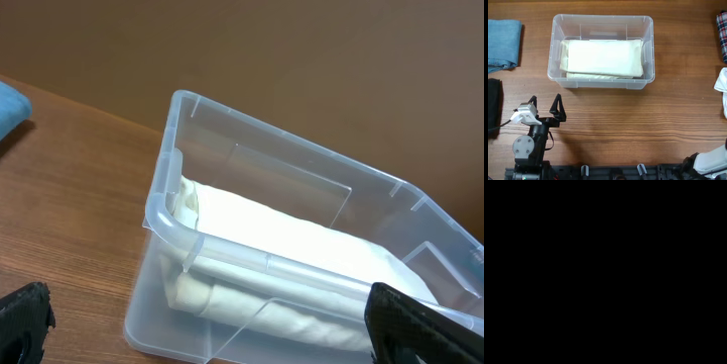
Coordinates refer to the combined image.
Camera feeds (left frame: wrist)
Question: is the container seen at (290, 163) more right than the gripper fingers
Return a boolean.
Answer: true

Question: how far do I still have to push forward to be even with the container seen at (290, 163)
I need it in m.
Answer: 0.347 metres

